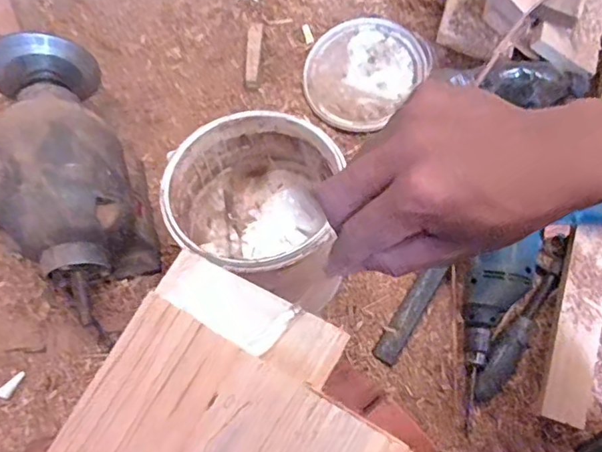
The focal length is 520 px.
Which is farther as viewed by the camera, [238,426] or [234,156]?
[234,156]

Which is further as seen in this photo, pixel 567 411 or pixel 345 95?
pixel 345 95

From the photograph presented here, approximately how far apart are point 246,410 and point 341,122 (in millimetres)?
579

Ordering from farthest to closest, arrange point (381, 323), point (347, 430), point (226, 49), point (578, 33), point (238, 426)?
1. point (226, 49)
2. point (578, 33)
3. point (381, 323)
4. point (238, 426)
5. point (347, 430)

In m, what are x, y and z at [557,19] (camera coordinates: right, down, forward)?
(0.352, -0.277, 0.721)

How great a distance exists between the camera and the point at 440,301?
65.0cm

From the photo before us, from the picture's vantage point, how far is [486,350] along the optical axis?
584 millimetres

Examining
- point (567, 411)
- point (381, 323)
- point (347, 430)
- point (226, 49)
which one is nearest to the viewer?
point (347, 430)

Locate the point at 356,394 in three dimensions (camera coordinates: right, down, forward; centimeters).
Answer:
(6.0, 18.1, 53.2)

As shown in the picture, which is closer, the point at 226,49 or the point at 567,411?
the point at 567,411

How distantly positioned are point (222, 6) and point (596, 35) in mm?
573

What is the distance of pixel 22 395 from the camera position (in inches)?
25.54

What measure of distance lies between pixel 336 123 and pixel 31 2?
0.532 meters

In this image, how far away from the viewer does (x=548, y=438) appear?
0.566 m

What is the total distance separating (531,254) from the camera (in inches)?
24.29

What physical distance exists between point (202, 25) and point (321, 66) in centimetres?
20.3

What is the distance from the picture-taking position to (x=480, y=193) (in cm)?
22.9

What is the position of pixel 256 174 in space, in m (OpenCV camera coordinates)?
(-0.052, -0.059, 0.673)

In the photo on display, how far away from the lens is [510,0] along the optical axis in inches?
25.43

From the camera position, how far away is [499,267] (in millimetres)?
582

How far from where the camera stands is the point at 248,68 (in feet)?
2.749

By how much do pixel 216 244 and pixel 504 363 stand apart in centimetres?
37.8

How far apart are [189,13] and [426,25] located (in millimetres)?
374
